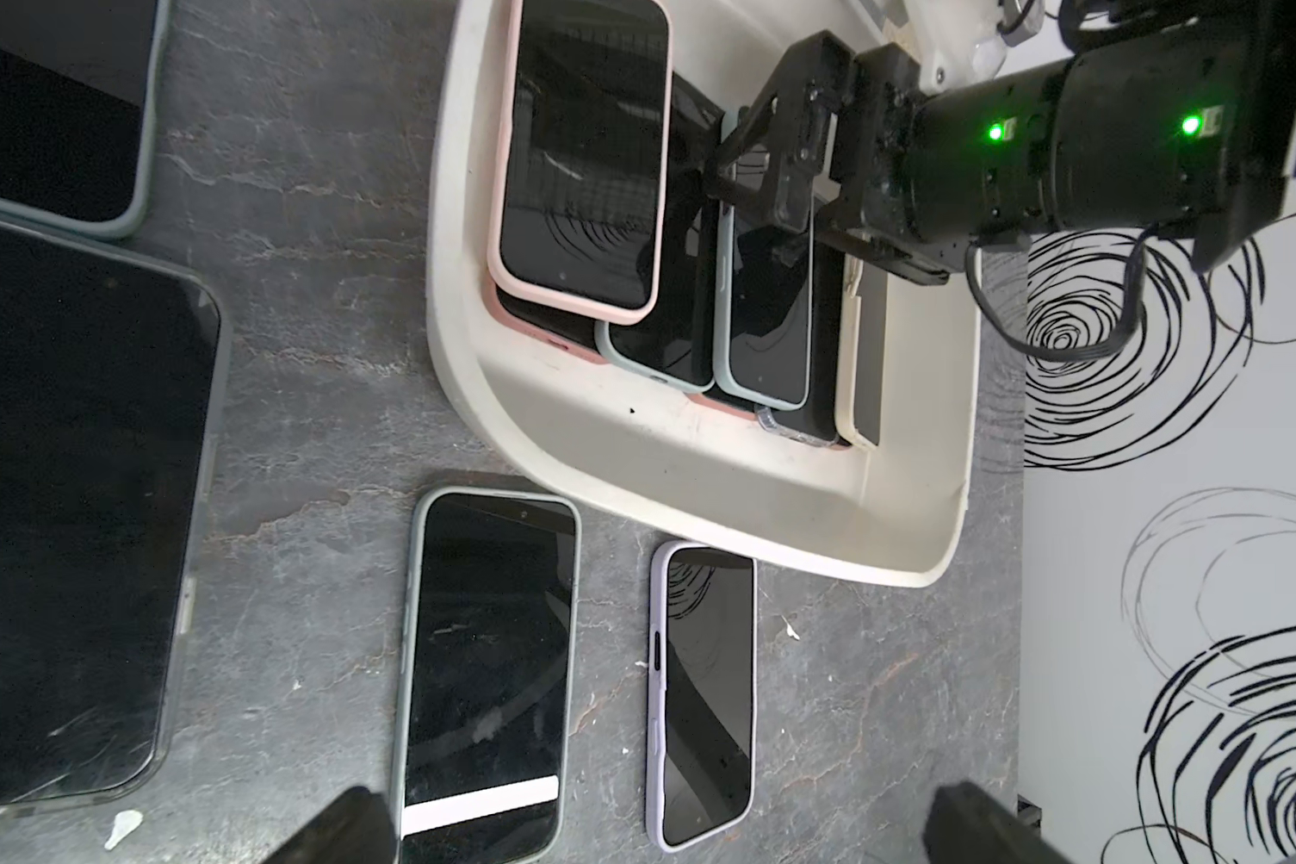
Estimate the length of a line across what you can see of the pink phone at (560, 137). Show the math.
Physical size ≈ 7.7 cm
Opposite edges: (499, 131), (665, 148)
Apparent size = sqrt((665 - 499)^2 + (148 - 131)^2) = 167 px
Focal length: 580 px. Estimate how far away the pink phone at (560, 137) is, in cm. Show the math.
Distance = focal length * physical size / apparent size = 580 * 7.7 / 167 = 26.7 cm
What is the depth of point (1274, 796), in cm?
52.5
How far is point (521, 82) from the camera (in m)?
0.240
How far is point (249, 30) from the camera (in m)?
0.202
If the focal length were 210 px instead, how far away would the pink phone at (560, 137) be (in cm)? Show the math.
Distance = focal length * physical size / apparent size = 210 * 7.7 / 167 = 9.7 cm
